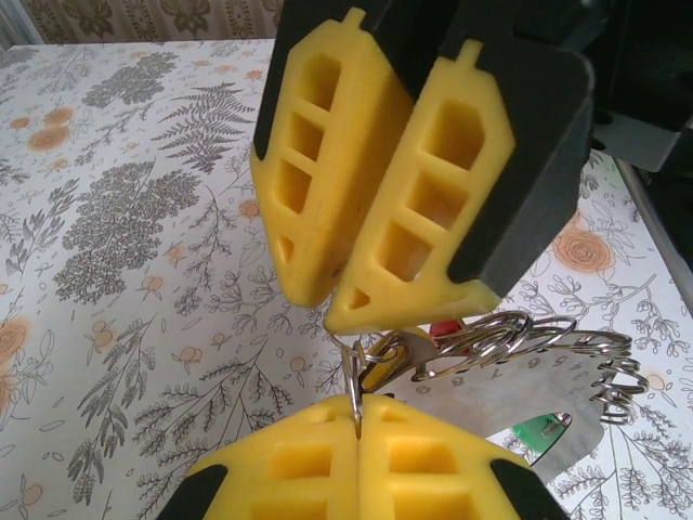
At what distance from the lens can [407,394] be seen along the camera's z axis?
0.108m

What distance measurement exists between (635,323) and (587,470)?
0.328ft

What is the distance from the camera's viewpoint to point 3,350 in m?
0.270

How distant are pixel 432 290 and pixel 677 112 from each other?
65mm

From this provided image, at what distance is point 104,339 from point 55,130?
0.286m

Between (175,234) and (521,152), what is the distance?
12.13 inches

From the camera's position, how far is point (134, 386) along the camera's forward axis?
249mm

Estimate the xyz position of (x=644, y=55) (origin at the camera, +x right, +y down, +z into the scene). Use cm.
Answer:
(5.7, -3.9, 8.0)

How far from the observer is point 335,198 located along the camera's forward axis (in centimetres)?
9.2

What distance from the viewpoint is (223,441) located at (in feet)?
0.743

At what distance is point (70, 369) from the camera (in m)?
0.258

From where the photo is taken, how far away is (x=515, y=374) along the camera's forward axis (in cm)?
11.5

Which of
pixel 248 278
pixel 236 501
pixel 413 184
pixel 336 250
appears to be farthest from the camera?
pixel 248 278

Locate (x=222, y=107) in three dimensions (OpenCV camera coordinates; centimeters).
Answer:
(-13.4, -16.0, 44.0)

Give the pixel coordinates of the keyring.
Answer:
(352,381)

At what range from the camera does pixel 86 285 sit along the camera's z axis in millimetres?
300

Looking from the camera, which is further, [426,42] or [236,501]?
[426,42]

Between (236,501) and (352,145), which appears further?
(352,145)

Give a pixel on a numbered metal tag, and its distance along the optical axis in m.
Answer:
(509, 394), 0.122 m
